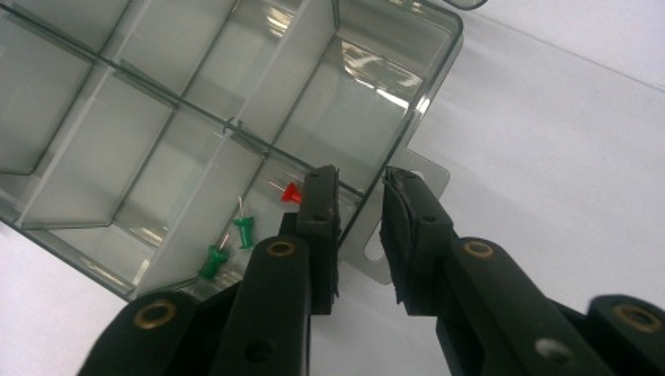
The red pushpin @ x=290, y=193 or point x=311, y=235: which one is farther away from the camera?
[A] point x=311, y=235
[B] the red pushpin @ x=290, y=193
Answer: B
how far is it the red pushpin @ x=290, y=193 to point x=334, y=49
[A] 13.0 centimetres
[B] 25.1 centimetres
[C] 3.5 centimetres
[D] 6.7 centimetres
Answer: D
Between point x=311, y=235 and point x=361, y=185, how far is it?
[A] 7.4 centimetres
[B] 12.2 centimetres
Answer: A
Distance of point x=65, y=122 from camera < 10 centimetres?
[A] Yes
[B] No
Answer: B
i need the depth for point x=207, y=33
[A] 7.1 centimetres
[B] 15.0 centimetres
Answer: B
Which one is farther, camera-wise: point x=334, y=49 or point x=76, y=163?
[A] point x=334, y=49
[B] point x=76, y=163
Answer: A
